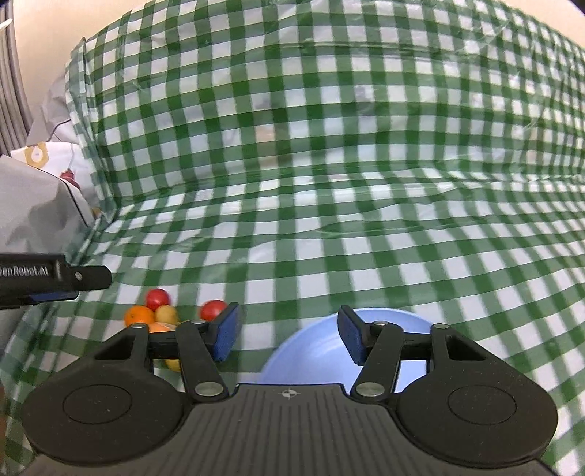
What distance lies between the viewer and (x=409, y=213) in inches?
15.08

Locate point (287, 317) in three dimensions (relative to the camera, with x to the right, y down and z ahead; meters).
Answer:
(-0.002, 0.076, 0.285)

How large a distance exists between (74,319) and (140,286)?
117 mm

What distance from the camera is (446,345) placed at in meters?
0.078

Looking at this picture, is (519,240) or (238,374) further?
(519,240)

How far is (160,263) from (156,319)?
10.9 centimetres

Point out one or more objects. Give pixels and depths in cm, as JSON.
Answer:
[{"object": "blue bowl", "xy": [314, 341], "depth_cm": 24.2}]

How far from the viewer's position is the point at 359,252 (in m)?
0.339

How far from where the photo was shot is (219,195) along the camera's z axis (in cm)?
48.2

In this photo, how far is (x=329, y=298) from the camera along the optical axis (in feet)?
0.962

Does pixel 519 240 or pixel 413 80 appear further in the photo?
pixel 413 80

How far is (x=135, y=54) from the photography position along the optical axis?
0.371m

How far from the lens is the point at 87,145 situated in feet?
1.317

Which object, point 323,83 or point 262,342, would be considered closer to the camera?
point 262,342

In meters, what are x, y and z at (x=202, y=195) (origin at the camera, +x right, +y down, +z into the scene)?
(-0.163, -0.093, 0.489)

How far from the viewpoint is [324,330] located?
0.809 ft

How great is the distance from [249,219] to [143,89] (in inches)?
13.08
